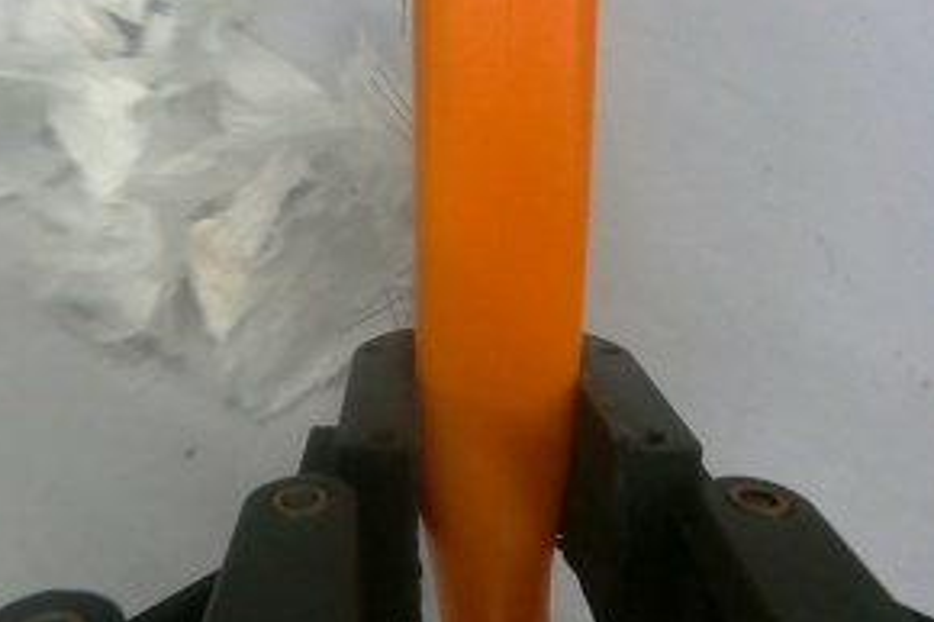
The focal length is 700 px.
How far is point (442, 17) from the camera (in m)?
0.079
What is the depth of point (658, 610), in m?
0.079
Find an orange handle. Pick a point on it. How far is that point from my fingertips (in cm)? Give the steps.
Where the fingertips would meet: at (479, 391), depth ≈ 11.2 cm
Orange handle: at (504, 14), depth ≈ 7.8 cm
Ahead = object depth - fingertip depth = 7.8 - 11.2 = -3.4 cm
Right of the fingertips ≈ 0.0 cm
Down from the fingertips ≈ -4.4 cm
Total distance = √(ahead² + right² + down²) = √((-3.4)² + 0.0² + (-4.4)²) = 5.6 cm
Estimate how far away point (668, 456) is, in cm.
7.5
